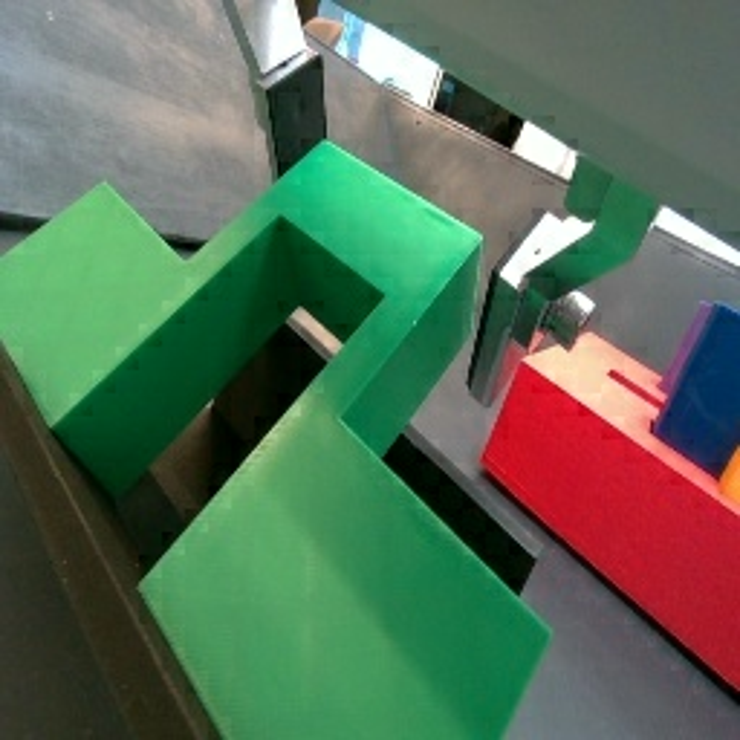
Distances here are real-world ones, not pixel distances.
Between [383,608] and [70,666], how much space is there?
7.4 cm

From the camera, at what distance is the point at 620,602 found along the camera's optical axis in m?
0.21

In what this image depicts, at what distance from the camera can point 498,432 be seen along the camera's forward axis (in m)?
0.24

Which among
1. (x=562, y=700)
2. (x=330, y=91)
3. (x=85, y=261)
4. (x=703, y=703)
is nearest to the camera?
(x=85, y=261)

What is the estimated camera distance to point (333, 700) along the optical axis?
0.248ft

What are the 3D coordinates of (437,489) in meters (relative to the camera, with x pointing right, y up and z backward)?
(0.021, -0.025, -0.123)

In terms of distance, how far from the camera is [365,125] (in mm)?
557

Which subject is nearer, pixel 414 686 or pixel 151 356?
pixel 414 686

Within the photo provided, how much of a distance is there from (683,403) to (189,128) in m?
0.34

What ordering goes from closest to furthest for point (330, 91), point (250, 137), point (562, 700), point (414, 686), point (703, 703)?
point (414, 686), point (562, 700), point (703, 703), point (250, 137), point (330, 91)

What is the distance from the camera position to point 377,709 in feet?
0.25

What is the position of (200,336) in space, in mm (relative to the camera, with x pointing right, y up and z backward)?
(-45, 7, -126)

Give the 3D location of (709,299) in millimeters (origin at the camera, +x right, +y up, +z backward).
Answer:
(339, 51, -435)

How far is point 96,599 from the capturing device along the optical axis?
0.238 feet

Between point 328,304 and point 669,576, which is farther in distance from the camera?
point 669,576

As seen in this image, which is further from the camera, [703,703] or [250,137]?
[250,137]

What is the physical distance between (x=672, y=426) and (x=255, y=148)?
33.8cm

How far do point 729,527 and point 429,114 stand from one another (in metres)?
0.51

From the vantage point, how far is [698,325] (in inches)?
12.73

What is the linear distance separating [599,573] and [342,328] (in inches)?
6.84

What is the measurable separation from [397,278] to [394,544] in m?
0.05

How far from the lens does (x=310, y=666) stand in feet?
0.26

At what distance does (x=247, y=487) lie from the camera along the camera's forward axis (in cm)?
9.3
